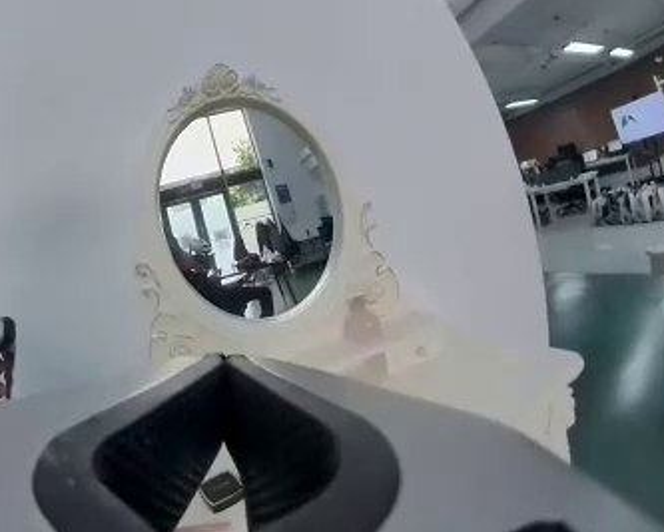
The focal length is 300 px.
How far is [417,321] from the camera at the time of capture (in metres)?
0.846

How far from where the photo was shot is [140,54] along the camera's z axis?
1.853 ft

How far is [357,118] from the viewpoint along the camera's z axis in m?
0.813

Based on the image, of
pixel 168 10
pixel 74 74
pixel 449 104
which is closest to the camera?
pixel 74 74

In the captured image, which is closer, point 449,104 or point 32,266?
point 32,266

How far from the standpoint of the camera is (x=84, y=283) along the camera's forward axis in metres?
0.565

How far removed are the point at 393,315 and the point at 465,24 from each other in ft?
10.769

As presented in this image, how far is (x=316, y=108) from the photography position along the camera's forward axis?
0.758 meters

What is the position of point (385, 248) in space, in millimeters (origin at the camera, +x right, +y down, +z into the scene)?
(146, -47, 853)

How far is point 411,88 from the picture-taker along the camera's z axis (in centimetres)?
90.6

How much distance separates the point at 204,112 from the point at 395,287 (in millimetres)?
700

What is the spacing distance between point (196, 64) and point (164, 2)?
0.260 meters

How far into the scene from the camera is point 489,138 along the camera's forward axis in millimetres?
1065

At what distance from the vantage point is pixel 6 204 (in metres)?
0.452

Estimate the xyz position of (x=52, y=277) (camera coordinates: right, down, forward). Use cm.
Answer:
(-65.7, 5.9, 52.6)

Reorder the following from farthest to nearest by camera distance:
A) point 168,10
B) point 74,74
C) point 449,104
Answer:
point 449,104 > point 168,10 > point 74,74

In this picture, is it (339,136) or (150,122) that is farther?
(339,136)

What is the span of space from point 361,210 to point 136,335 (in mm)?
662

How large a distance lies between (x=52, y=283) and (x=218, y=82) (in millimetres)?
677

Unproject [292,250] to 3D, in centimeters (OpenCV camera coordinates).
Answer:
(-10.2, -4.1, 80.0)

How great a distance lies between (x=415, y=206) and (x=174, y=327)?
730 millimetres

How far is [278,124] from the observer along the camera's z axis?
30.20 inches

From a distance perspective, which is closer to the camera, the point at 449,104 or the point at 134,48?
the point at 134,48
